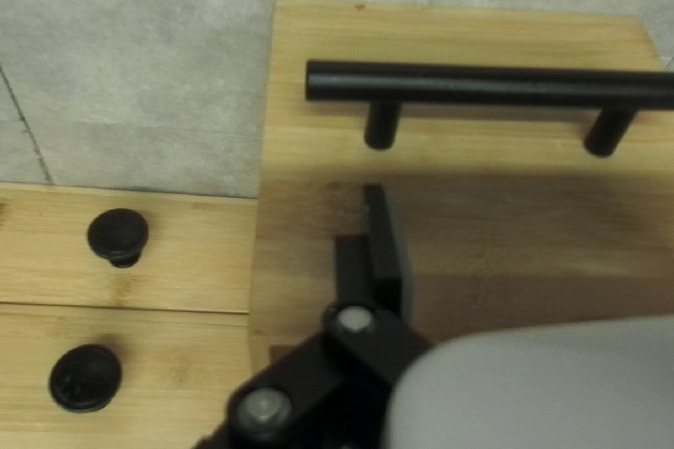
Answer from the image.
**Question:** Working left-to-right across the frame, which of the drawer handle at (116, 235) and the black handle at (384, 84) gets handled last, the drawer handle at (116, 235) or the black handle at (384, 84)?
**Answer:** the black handle

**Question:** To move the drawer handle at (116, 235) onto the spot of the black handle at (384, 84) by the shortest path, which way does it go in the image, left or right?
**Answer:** right

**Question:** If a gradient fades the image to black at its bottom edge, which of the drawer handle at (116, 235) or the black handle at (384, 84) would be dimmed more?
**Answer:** the drawer handle

